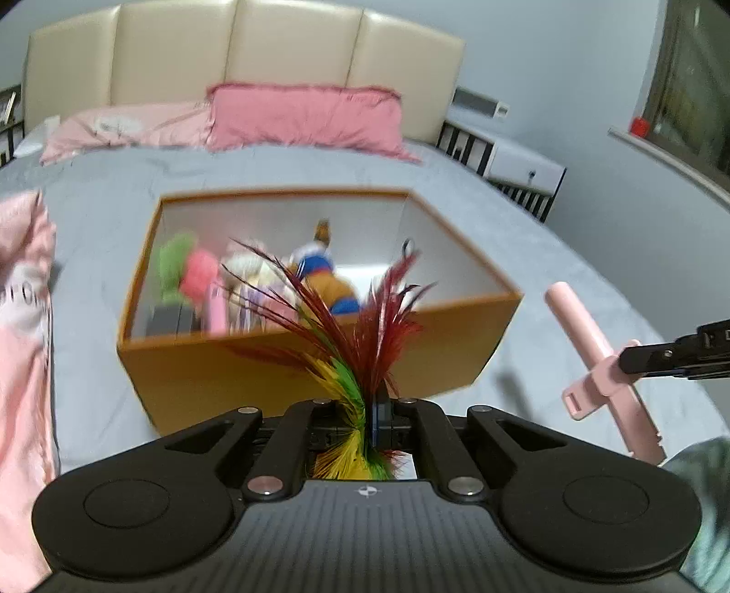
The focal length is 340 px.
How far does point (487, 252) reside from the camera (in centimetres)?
62.1

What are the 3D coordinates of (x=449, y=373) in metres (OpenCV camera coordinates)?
(0.077, 0.071, 0.301)

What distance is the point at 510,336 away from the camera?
41.9 centimetres

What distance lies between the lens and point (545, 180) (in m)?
1.300

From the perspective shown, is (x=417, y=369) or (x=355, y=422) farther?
(x=417, y=369)

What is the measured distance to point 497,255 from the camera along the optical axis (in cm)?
62.1

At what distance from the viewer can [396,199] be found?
0.416 meters

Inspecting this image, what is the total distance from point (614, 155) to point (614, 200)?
0.223 m

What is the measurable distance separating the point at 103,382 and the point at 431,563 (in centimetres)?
32.9

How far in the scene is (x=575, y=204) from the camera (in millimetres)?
1363

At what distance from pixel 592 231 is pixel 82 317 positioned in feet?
5.667

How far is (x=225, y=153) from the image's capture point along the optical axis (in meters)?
0.812

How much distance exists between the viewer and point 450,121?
1.372 metres

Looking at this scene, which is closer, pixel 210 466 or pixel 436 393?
pixel 210 466

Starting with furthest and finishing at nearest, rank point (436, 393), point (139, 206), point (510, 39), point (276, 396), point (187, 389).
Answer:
point (510, 39), point (139, 206), point (436, 393), point (276, 396), point (187, 389)

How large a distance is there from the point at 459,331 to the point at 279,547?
0.238m

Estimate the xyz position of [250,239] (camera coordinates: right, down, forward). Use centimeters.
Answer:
(-13.5, -6.8, 38.5)
